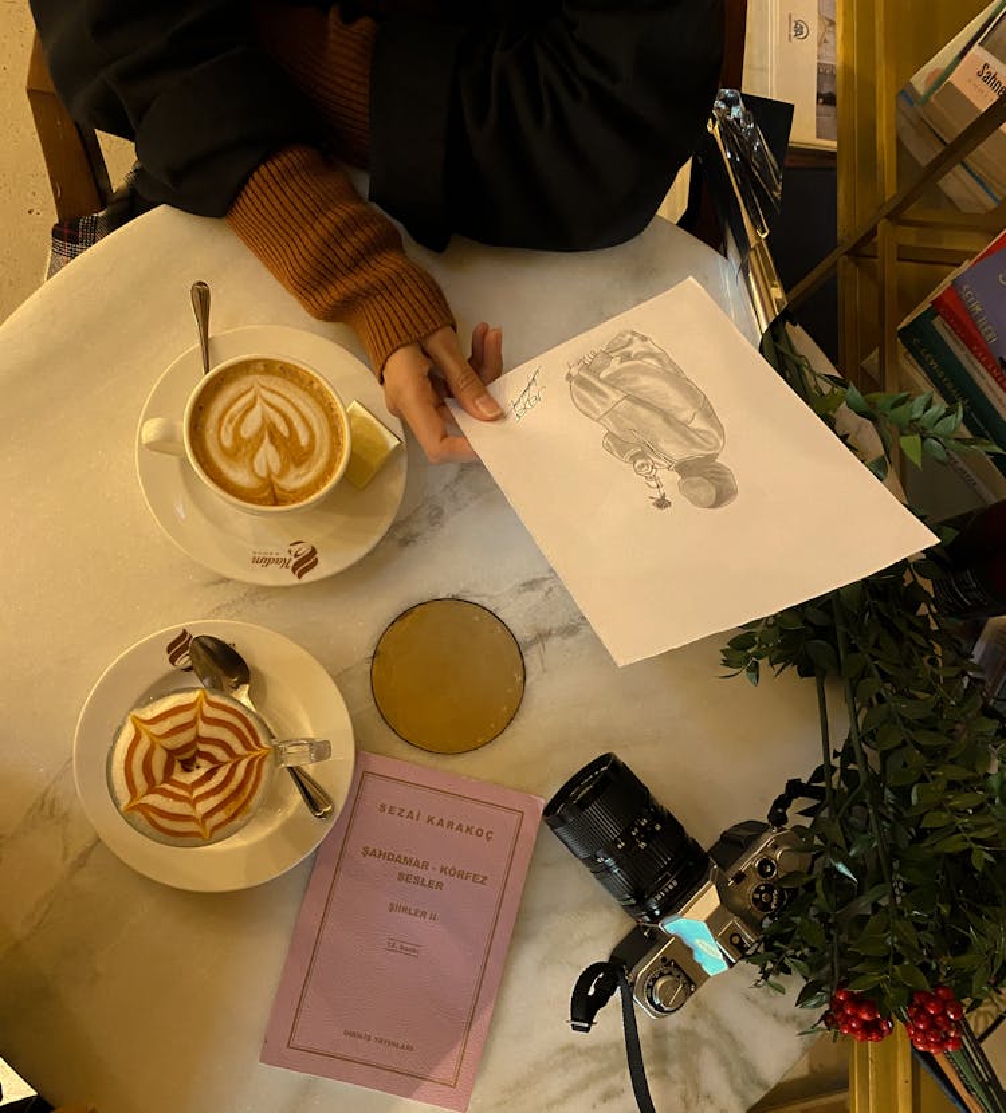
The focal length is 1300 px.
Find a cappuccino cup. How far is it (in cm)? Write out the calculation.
Position in the image: (197, 766)
Endpoints: (109, 782), (329, 742)
Apparent size = √((329 − 109)² + (782 − 742)²) = 224 px
Physical size ≈ 11.4 cm
Depth = focal length × physical size / apparent size = 1300 × 11.4 / 224 = 66.2 cm
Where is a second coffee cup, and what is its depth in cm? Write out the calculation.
Position in the image: (260, 433)
Endpoints: (148, 420), (349, 447)
Apparent size = √((349 − 148)² + (447 − 420)²) = 203 px
Physical size ≈ 11.2 cm
Depth = focal length × physical size / apparent size = 1300 × 11.2 / 203 = 71.7 cm
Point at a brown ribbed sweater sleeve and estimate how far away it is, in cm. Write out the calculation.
Position in the image: (337, 251)
Endpoints: (254, 173), (428, 334)
Apparent size = √((428 − 254)² + (334 − 173)²) = 237 px
Physical size ≈ 13.9 cm
Depth = focal length × physical size / apparent size = 1300 × 13.9 / 237 = 76.2 cm
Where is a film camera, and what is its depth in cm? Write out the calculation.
Position in the image: (668, 885)
Endpoints: (577, 773), (733, 963)
Apparent size = √((733 − 577)² + (963 − 773)²) = 246 px
Physical size ≈ 13.6 cm
Depth = focal length × physical size / apparent size = 1300 × 13.6 / 246 = 71.9 cm
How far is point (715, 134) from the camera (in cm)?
82.5
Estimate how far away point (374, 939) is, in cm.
72.8
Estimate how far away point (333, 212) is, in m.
0.764
